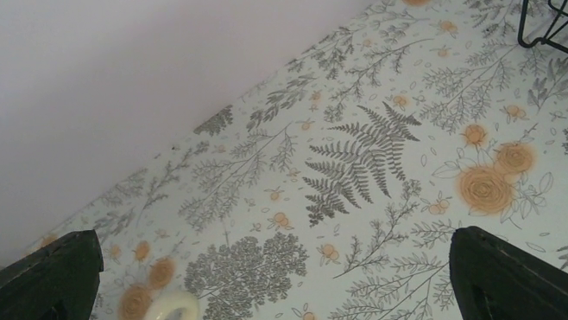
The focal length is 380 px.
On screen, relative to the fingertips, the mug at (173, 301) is lower.
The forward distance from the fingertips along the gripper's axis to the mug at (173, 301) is 14.5 cm.
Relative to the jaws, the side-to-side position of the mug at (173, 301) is 8.1 cm to the left.
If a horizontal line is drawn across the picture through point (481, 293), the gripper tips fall above it.
